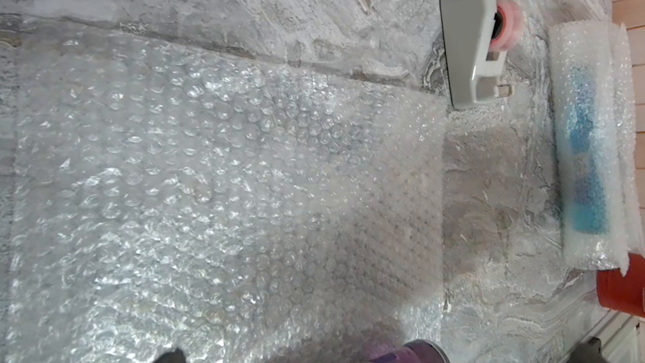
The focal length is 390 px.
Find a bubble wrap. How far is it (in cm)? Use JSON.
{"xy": [231, 190], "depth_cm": 24.5}
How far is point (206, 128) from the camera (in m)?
0.236
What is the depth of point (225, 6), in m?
0.244
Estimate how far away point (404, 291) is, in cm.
34.0
